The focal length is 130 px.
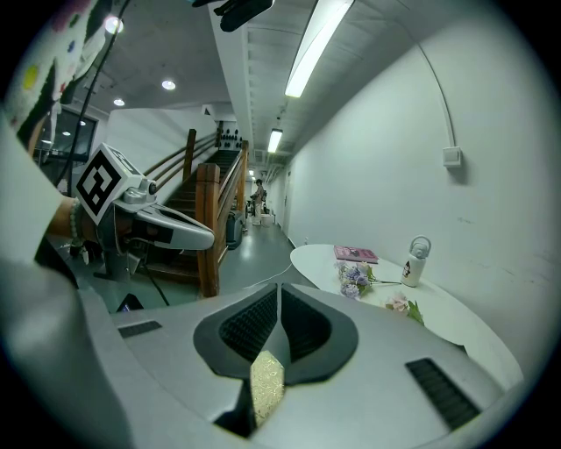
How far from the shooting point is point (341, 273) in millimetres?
472

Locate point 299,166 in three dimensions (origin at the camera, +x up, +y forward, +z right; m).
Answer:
(1.185, 2.720, 0.376)

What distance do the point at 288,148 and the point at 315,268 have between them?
3.587m

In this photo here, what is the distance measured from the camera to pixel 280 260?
225.2 centimetres

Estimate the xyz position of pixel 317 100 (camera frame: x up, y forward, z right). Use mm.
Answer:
(1820, 1549, 540)

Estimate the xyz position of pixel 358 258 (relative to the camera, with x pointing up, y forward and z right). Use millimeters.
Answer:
(-200, 646, 412)

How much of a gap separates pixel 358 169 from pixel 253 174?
4.226 m

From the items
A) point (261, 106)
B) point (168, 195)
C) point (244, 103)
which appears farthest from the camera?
point (168, 195)

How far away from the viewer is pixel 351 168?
1095 mm

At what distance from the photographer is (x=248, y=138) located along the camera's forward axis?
8.865ft

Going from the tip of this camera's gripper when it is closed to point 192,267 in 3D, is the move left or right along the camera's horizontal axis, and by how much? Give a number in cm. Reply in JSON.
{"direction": "left", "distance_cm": 107.1}

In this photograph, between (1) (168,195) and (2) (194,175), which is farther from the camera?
(2) (194,175)

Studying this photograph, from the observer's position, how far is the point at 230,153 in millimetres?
4364

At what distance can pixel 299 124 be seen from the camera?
231.4 cm

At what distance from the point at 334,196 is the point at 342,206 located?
19.9 centimetres

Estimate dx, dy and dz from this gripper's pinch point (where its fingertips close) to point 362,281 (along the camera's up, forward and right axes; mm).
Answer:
(-147, 274, 275)

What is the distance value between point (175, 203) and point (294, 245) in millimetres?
2495

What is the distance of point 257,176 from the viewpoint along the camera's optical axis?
15.379ft

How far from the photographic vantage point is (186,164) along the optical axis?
2.677 meters

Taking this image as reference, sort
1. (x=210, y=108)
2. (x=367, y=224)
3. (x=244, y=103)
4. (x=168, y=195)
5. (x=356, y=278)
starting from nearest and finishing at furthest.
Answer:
(x=356, y=278) → (x=367, y=224) → (x=244, y=103) → (x=168, y=195) → (x=210, y=108)

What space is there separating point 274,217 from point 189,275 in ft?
12.890

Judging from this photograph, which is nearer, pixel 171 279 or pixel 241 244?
pixel 171 279

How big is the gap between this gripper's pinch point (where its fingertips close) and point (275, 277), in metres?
1.798

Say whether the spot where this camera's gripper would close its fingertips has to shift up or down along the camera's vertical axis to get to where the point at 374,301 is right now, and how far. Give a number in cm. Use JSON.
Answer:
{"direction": "down", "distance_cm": 21.4}

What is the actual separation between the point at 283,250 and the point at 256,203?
96.57 inches

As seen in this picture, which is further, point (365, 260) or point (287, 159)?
point (287, 159)

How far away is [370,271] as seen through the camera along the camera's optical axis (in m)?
0.396
